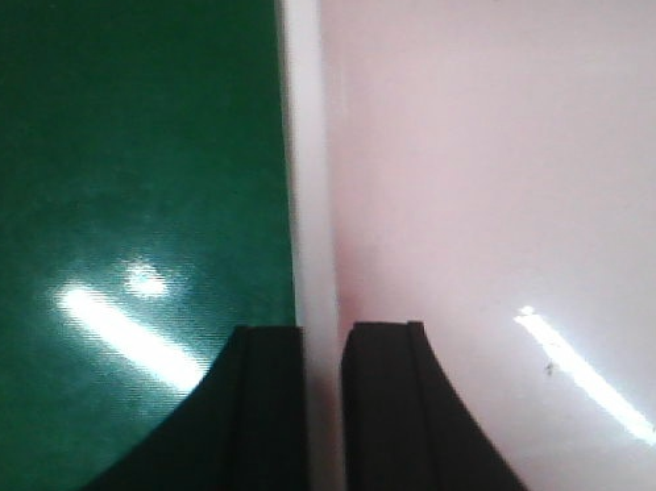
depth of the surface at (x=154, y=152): 0.296 m.
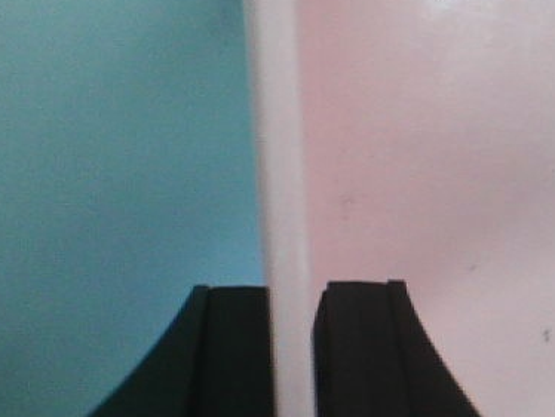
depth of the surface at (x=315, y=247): 0.195 m.
